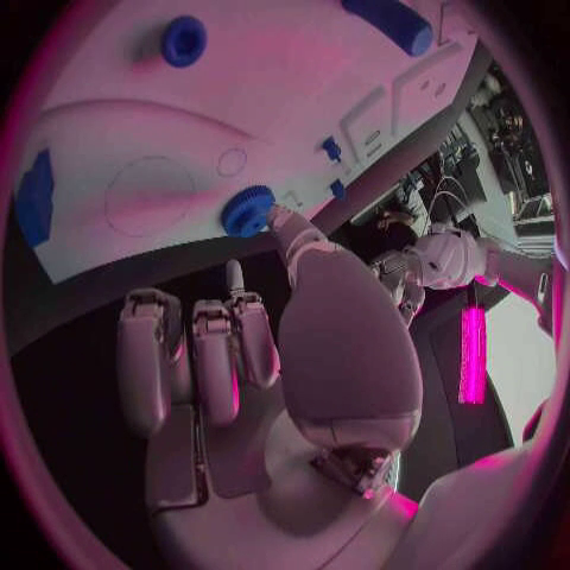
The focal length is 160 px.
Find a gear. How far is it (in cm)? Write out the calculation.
Location: (247, 213)
Edges: (223, 225), (275, 199)
Apparent size = √((275 − 223)² + (225 − 199)²) = 58 px
Physical size ≈ 5.8 cm
Distance = focal length × physical size ÷ apparent size = 160 × 5.8 ÷ 58 = 16.0 cm
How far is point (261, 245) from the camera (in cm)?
33.3
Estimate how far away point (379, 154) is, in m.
0.203
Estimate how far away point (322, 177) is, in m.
0.200
